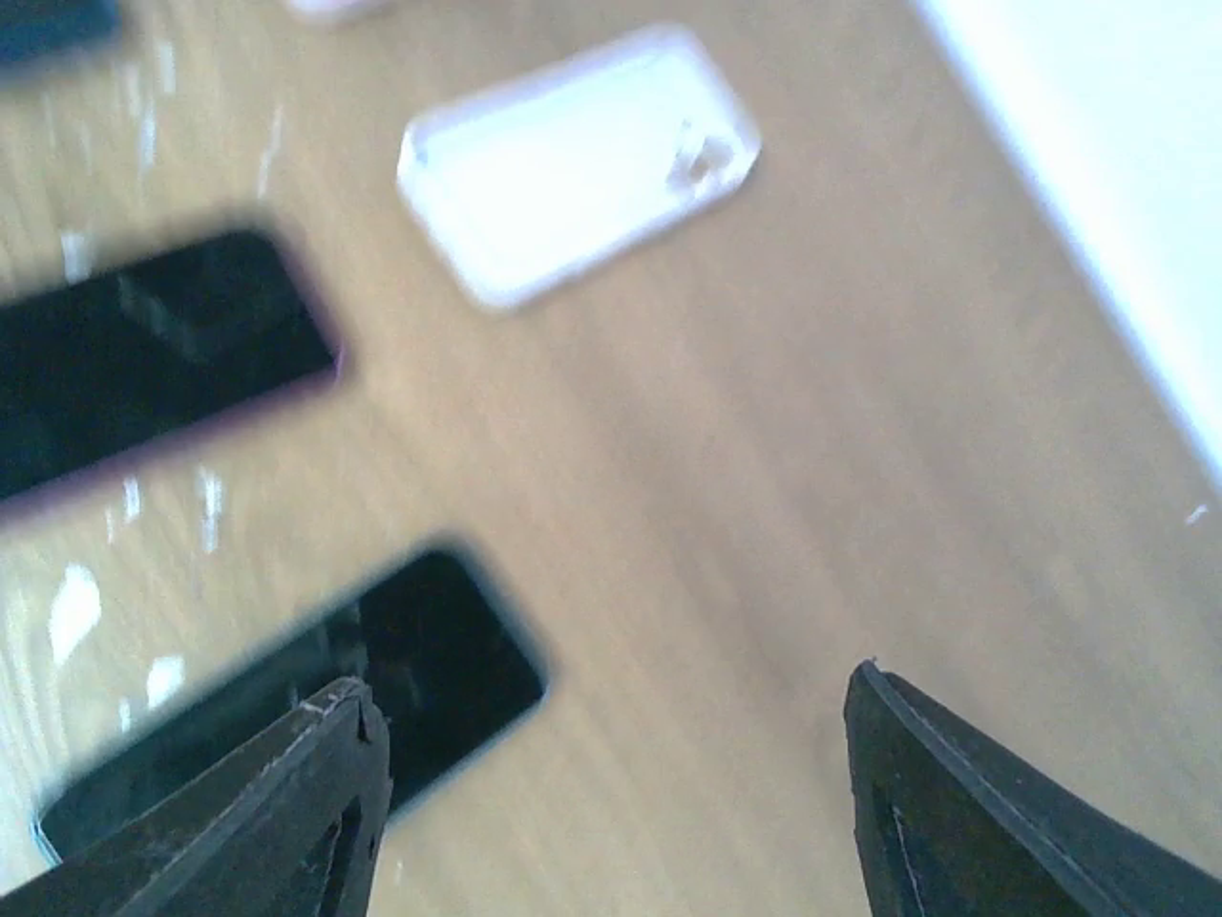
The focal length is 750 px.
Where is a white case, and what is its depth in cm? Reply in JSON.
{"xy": [537, 176], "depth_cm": 32.9}
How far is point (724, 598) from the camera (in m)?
0.315
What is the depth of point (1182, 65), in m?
0.363
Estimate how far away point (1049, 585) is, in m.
0.376
